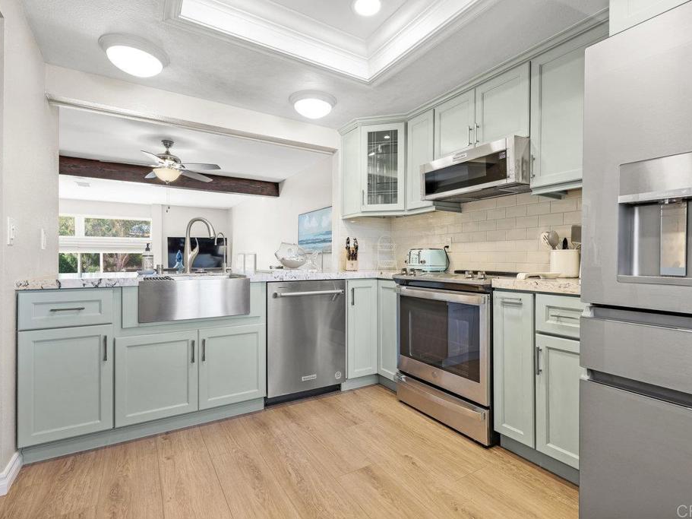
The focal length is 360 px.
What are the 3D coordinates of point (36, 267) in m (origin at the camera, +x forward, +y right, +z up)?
(2.13, -1.80, -0.05)

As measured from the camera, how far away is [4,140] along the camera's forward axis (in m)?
1.62

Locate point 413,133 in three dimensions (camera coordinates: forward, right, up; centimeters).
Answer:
(299, 55, 104)

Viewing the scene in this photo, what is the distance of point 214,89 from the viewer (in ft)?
8.53

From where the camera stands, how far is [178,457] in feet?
6.41

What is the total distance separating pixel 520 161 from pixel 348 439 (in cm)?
189

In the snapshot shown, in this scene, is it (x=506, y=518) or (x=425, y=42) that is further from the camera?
(x=425, y=42)

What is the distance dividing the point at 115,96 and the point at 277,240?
3788 millimetres

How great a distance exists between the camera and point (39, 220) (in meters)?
2.18

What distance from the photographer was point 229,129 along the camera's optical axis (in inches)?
113

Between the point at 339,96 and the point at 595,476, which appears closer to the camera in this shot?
the point at 595,476

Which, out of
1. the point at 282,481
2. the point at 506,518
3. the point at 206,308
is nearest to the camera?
the point at 506,518

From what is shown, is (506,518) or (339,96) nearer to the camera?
(506,518)

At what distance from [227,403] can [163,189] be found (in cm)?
533

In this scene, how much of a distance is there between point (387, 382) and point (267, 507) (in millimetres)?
1591

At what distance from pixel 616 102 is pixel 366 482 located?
181 cm

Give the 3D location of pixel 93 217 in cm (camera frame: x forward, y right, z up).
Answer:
(780, -540, 89)

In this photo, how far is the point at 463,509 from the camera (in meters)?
1.53

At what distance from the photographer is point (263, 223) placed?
695 centimetres

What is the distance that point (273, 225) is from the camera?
649 centimetres

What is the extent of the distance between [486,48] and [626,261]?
60.3 inches

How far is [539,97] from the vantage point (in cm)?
205

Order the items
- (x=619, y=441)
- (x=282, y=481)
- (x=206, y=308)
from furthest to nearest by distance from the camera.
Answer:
(x=206, y=308), (x=282, y=481), (x=619, y=441)
